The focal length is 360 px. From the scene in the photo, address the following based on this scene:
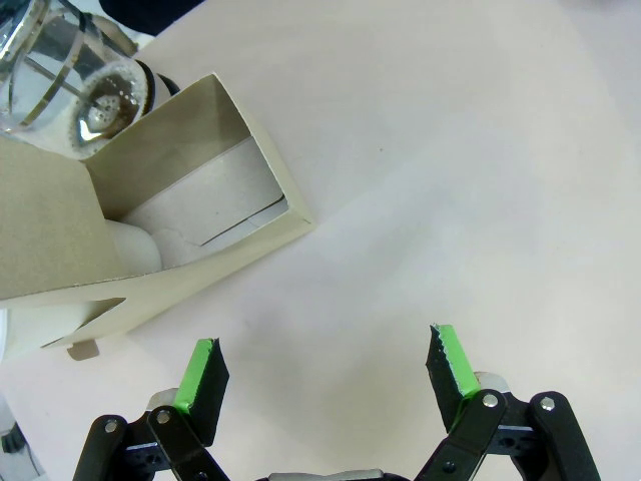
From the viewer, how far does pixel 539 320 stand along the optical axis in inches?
8.54

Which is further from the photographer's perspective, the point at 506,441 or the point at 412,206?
the point at 412,206

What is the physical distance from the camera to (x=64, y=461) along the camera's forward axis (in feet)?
0.854

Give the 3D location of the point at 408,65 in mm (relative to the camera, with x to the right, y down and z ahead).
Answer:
(66, -134, 243)

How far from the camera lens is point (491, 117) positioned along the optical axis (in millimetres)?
232

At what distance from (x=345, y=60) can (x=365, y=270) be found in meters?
0.157

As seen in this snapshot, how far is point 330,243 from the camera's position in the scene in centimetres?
24.1

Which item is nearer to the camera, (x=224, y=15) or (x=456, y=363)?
(x=456, y=363)

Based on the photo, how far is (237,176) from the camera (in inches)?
9.99

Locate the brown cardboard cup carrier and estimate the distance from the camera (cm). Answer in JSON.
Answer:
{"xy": [60, 230], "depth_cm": 12.4}

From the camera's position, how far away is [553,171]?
223 mm

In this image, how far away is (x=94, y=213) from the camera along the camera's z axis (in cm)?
15.9

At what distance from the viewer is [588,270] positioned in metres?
0.213

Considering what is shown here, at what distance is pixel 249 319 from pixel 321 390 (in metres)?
0.069

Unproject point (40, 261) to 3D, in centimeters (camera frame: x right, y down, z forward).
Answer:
(-10.0, 0.5, 10.3)

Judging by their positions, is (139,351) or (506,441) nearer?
(506,441)

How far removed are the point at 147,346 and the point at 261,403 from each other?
0.328ft

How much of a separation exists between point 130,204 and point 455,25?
0.291 metres
